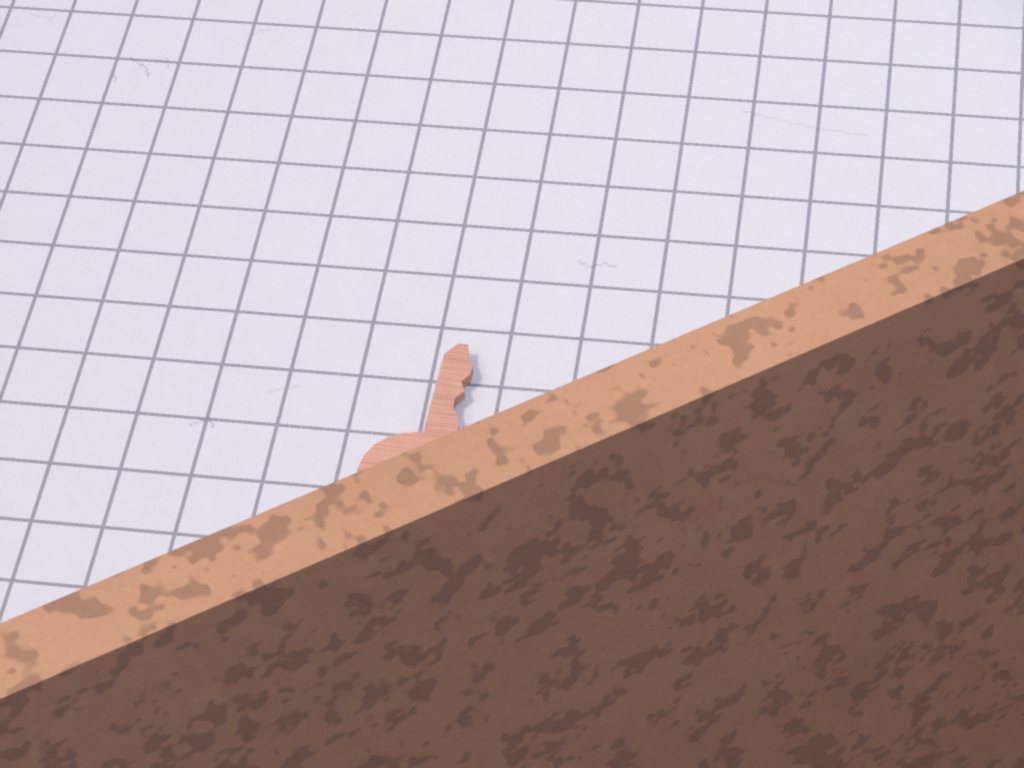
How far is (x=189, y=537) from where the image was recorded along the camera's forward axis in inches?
19.64

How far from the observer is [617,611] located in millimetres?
248

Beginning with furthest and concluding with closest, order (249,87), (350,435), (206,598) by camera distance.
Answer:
(249,87) > (350,435) > (206,598)

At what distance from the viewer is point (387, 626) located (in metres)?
0.232

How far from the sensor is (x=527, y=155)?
558 millimetres

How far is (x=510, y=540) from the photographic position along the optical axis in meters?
0.232

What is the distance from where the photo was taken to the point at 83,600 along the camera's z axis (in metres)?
0.219

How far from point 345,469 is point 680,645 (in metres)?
0.255

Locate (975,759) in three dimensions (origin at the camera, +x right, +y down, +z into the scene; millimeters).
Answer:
(52, 42, 305)

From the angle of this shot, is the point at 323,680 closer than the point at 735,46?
Yes

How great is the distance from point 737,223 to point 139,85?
13.3cm

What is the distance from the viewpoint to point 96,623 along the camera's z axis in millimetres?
218

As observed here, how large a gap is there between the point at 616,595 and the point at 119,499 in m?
0.273

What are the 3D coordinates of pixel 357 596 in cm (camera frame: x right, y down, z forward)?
(-1.3, 1.8, 22.7)

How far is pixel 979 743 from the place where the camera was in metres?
0.302

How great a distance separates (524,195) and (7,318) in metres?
0.107

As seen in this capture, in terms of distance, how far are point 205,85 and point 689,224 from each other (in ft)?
0.363

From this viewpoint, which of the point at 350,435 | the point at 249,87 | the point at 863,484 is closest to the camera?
the point at 863,484

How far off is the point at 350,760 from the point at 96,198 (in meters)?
0.328

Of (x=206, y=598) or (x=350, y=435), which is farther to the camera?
(x=350, y=435)

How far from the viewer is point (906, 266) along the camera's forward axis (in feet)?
0.782

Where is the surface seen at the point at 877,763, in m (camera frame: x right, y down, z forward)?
(0.040, 0.041, 0.294)

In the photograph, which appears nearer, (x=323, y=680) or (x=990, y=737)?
(x=323, y=680)
